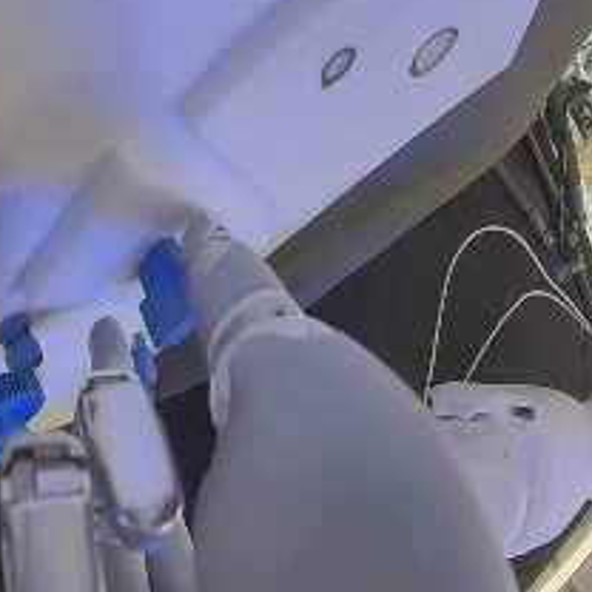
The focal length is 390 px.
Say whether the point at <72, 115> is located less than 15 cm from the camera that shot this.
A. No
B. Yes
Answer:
B
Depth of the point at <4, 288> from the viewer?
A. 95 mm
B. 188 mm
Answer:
A
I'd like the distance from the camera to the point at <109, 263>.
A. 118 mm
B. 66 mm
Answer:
A
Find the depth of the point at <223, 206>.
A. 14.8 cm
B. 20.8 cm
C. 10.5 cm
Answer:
A
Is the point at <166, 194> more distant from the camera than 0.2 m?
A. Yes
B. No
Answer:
B
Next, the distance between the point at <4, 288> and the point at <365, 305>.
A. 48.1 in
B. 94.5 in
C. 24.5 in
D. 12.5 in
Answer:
C
